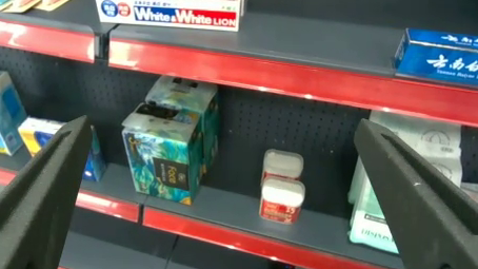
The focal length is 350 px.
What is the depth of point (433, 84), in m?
0.397
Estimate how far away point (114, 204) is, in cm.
73.4
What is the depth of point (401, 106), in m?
0.412
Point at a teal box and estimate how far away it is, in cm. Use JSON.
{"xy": [170, 139], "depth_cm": 61.9}
